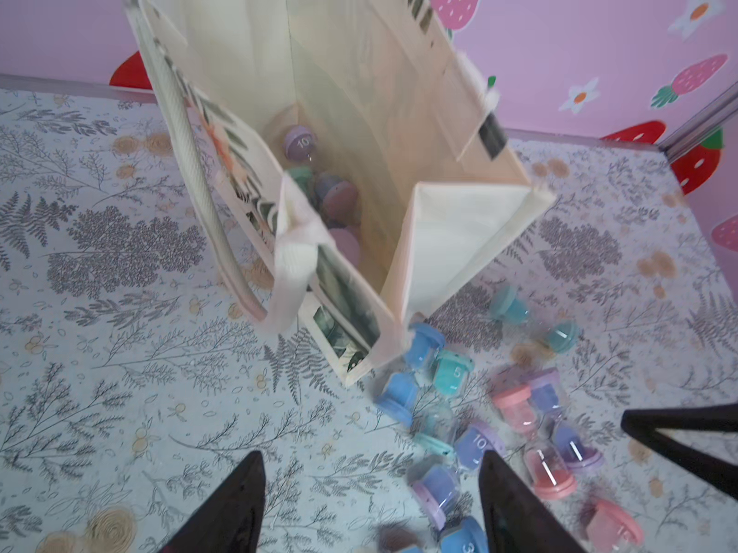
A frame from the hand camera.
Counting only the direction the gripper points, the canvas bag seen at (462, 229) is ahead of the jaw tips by 0.09 meters.
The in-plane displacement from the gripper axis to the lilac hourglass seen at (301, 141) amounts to 0.09 meters to the left and 0.07 meters up.
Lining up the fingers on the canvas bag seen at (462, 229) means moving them 0.04 meters to the right and 0.04 meters up.
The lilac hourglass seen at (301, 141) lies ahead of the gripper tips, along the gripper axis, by 0.33 meters.
